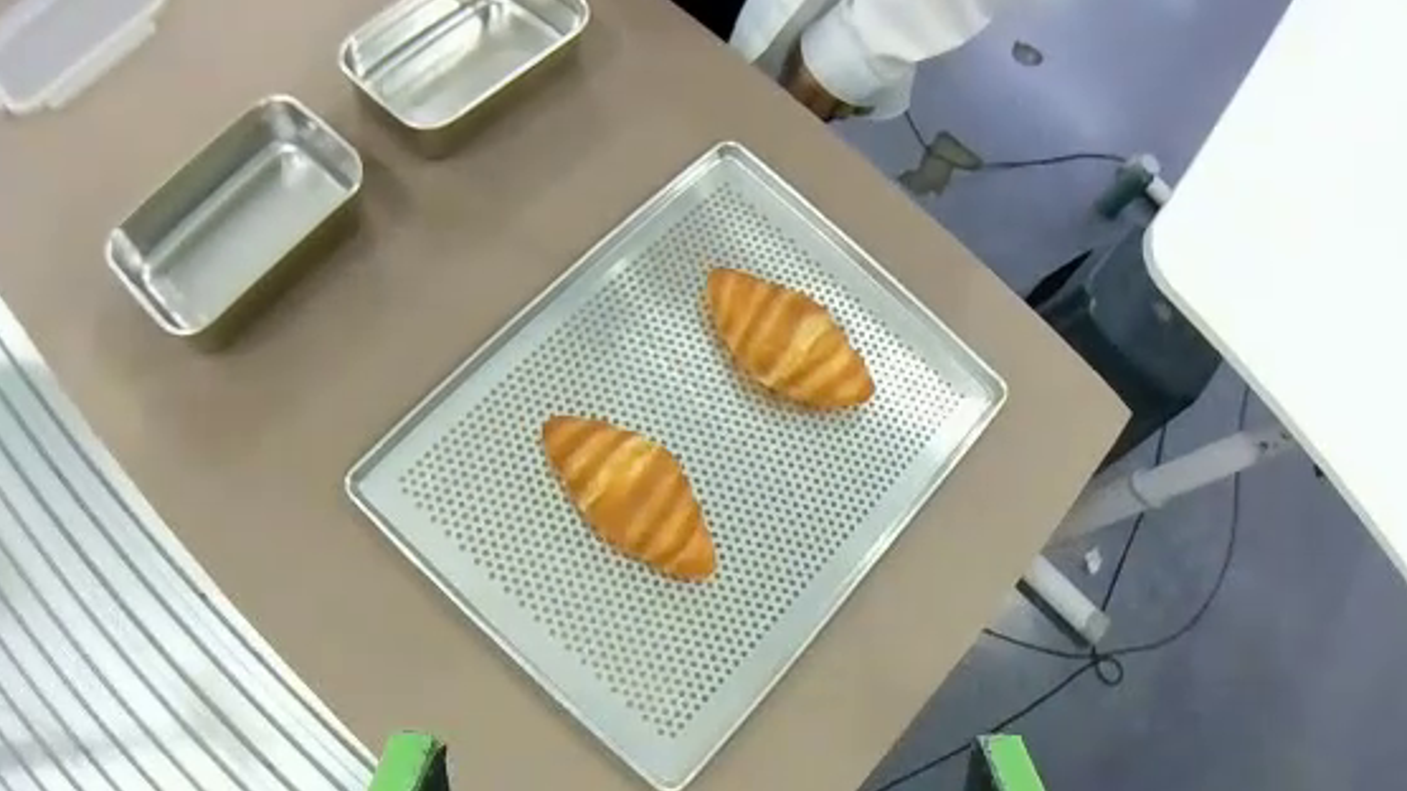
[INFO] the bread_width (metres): 0.071
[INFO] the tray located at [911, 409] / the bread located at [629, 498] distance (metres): 0.238
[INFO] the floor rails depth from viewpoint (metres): 0.646
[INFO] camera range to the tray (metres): 0.689
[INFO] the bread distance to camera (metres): 0.586
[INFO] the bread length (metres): 0.138
